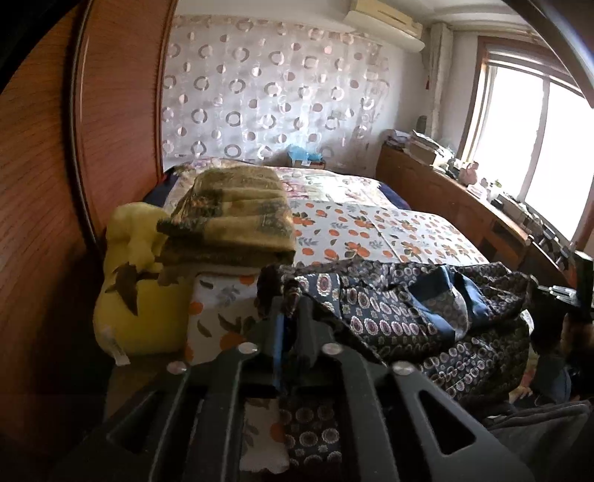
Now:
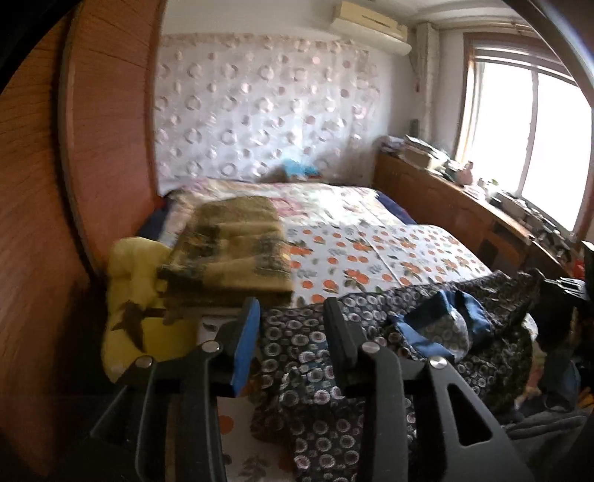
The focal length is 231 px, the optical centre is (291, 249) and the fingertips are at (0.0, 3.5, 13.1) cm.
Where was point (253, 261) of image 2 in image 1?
[255, 220]
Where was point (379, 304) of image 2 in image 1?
[384, 272]
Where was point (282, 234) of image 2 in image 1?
[285, 201]
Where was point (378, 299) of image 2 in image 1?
[383, 267]
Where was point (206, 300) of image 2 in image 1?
[205, 256]
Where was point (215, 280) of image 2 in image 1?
[216, 234]
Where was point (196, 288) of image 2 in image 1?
[196, 242]
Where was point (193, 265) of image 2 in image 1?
[194, 219]
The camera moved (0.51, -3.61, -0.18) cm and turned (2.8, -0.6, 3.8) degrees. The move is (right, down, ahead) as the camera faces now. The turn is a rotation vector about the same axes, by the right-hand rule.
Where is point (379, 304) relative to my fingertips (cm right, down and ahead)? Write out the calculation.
Same point in image 1: (384, 272)
Lens distortion: too large to triangulate
Depth by eye: about 31.4 cm
Right of the camera: about 13.0 cm
Down from the camera: about 8.1 cm
From the fingertips = (right, down, depth) - fingertips = (13.0, 8.1, 31.4) - (0.0, 3.5, 13.1) = (13.0, 4.6, 18.3) cm
Between the fingers? no
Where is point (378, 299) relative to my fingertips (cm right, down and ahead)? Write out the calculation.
Same point in image 1: (383, 267)
Lens distortion: too large to triangulate
Depth by eye: about 32.3 cm
Right of the camera: about 13.0 cm
Down from the camera: about 7.5 cm
From the fingertips = (right, down, depth) - fingertips = (13.0, 7.5, 32.3) - (0.0, 3.5, 13.1) = (13.0, 4.0, 19.2) cm
Between the fingers? no
